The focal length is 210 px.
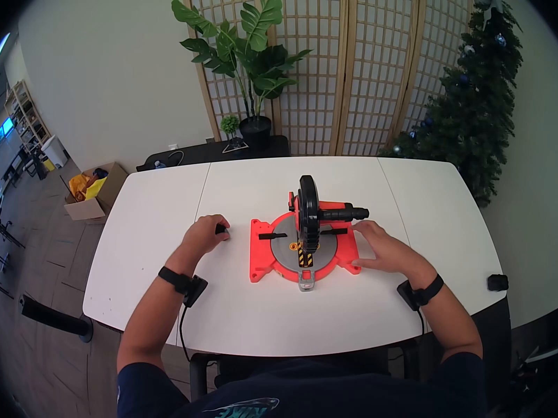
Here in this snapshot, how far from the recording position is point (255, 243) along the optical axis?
49.4cm

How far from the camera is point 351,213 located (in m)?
0.310

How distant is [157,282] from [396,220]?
611 millimetres

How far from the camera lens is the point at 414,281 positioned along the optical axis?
0.324m

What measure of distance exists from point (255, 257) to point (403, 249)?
0.317m

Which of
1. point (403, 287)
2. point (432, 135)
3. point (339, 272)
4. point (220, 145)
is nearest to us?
point (403, 287)

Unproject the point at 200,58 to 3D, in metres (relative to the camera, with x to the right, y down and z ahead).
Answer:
(-0.332, -0.640, 0.696)

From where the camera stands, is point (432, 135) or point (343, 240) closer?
point (343, 240)

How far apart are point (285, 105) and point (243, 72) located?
0.320m

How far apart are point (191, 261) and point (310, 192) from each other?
0.249m

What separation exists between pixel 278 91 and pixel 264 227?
87.7 centimetres

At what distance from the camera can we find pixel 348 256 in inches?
18.09

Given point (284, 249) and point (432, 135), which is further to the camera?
point (432, 135)

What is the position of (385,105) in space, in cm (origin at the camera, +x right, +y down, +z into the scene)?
(66.9, -65.6, 111.5)

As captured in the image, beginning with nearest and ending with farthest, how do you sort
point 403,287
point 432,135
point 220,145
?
point 403,287
point 432,135
point 220,145

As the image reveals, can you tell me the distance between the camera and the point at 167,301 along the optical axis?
0.318 meters

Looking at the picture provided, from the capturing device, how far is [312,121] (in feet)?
4.020

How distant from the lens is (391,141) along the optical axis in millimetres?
1294

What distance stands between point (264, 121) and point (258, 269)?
2.928 ft

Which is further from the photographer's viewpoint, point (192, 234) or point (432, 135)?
point (432, 135)

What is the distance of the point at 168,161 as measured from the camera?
1.210m

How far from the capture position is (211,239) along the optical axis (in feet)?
1.413

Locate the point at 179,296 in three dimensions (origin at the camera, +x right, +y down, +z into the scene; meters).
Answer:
(-0.187, 0.163, 0.345)
